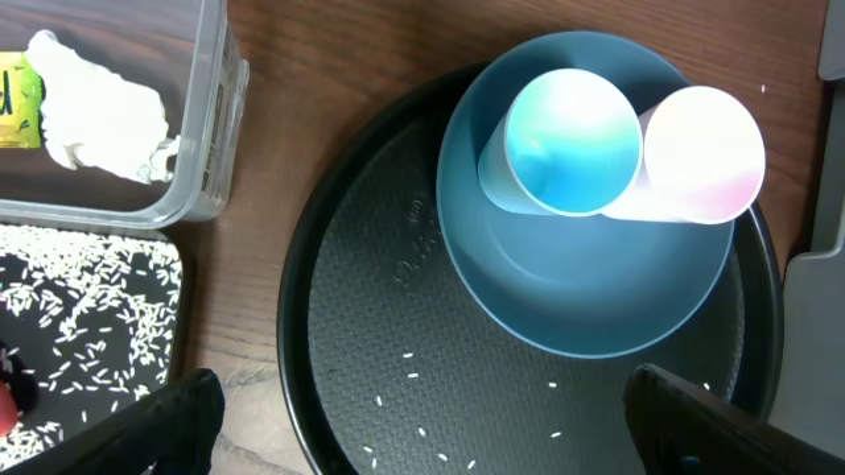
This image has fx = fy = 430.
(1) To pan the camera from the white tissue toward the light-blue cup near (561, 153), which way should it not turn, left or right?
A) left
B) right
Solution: A)
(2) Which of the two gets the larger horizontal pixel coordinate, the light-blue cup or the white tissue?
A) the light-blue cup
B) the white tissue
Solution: A)
